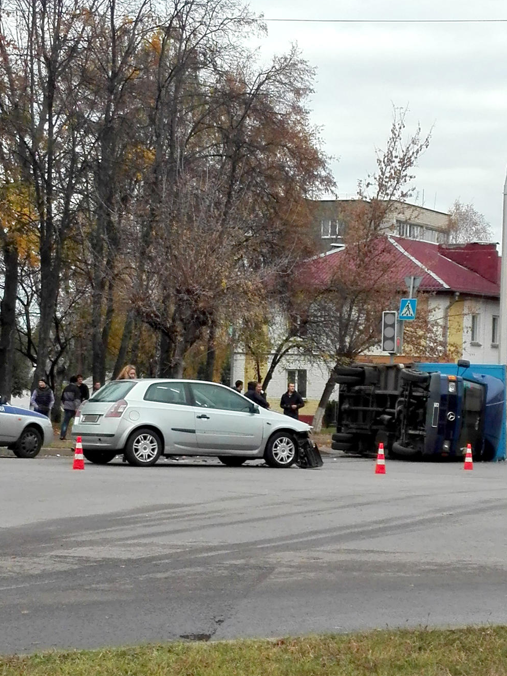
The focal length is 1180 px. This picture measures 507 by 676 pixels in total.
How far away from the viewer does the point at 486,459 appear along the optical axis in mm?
27541

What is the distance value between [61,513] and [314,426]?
33179 mm

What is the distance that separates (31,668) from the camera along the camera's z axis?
610 cm

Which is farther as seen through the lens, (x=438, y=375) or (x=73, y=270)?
(x=73, y=270)

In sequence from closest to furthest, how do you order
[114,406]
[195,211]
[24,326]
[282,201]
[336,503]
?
[336,503] < [114,406] < [195,211] < [282,201] < [24,326]

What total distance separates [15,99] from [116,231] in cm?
479

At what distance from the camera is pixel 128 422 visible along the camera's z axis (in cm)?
2050

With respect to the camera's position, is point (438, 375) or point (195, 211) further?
point (195, 211)

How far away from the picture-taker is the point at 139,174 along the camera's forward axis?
34894 millimetres

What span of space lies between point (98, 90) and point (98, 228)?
391 cm

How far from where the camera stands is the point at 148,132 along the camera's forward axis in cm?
3473

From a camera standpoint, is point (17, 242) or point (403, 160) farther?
point (403, 160)

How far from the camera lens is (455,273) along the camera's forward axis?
61.3 metres

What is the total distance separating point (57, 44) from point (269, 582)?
966 inches

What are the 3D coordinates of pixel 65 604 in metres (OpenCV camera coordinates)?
(-1.28, 1.82, 8.04)

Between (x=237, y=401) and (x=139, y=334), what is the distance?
69.0ft

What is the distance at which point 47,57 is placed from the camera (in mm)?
30871

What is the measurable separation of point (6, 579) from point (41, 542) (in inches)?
75.1

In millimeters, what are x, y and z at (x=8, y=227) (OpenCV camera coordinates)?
(-6744, -3052, 32714)

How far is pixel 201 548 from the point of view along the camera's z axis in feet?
35.3

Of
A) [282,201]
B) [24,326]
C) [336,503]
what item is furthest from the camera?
[24,326]

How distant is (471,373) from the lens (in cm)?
2738

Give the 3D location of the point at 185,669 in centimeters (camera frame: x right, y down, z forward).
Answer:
(-35, 173, 613)
